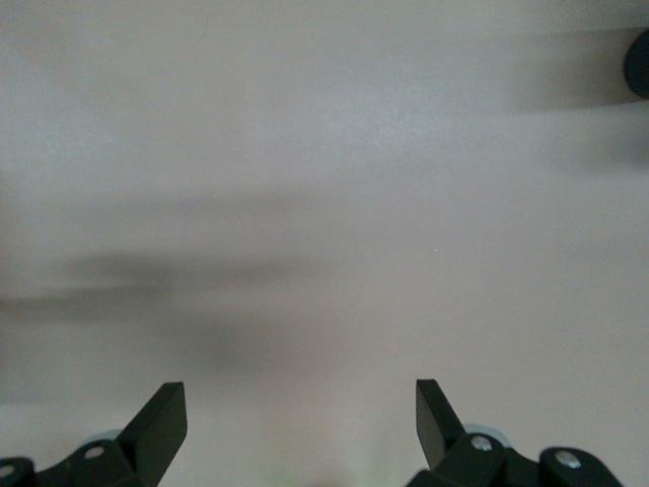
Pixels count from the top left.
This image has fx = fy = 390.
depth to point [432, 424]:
13 cm
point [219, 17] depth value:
53 cm
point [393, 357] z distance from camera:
64 cm
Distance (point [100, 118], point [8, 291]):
32 cm
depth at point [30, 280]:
61 cm
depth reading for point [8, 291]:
62 cm
